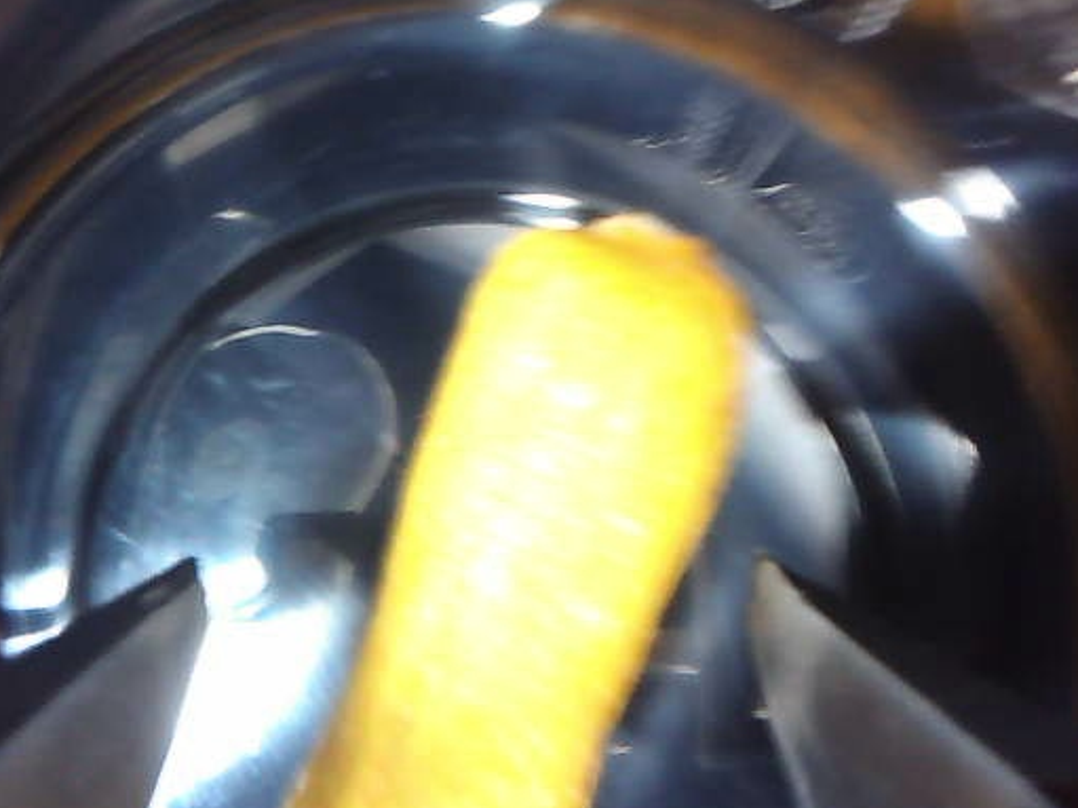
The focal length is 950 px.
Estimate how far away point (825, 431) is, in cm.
16.0
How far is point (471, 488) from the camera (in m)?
0.11
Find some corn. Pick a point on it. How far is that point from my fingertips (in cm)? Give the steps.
Where the fingertips would meet: at (480, 581), depth ~ 13.4 cm
Corn: at (528, 549), depth ~ 10.8 cm
Ahead = object depth - fingertip depth = 10.8 - 13.4 = -2.6 cm
Right of the fingertips ~ 0.6 cm
Down from the fingertips ~ -0.9 cm
Total distance = sqrt(ahead**2 + right**2 + down**2) = sqrt((-2.6)**2 + 0.6**2 + (-0.9)**2) = 2.8 cm
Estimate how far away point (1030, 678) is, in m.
0.13
